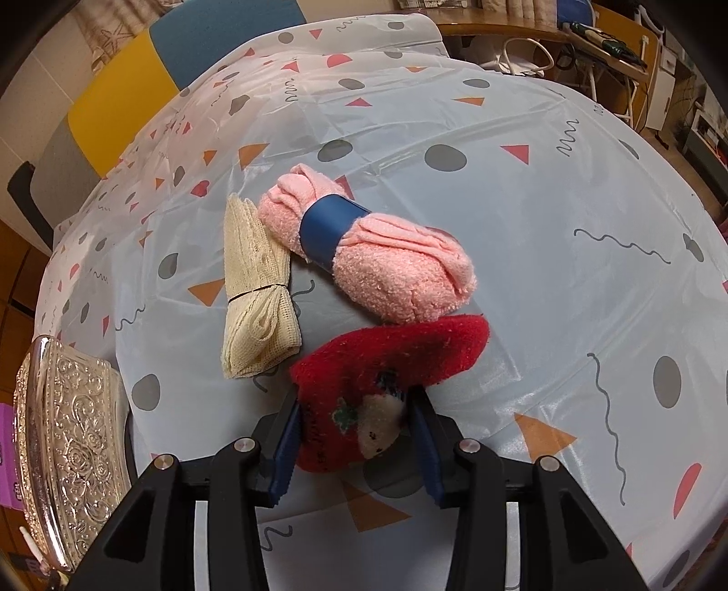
The patterned tablecloth at (546, 181) — depth?
147mm
I want to know how far the red fuzzy sock at (387, 363) is from the patterned tablecloth at (546, 181).
174mm
Estimate the distance between the camera and point (290, 424).
86mm
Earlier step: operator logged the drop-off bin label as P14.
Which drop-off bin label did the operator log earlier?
P14
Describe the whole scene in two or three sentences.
A black two-finger gripper is at a red fuzzy fabric item on a table with a light, shape-patterned cover. A rolled pink cloth with a blue band and a folded cream cloth tied with a dark band lie just beyond it. An ornate metallic object sits at the left edge, and a chair back with yellow and blue sections is at the upper left.
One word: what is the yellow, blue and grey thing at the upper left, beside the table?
Chair
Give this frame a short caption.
Gripper over fabric items on a table
